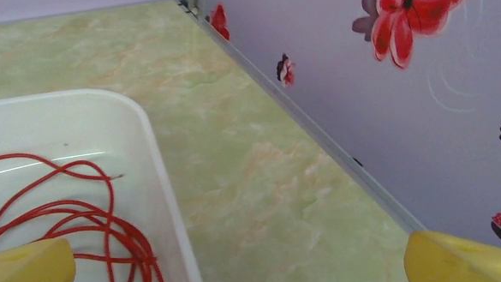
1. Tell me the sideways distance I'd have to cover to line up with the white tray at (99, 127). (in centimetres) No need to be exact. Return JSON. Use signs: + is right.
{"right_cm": -11}
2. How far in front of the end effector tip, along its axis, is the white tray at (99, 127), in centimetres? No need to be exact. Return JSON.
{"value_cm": 17}
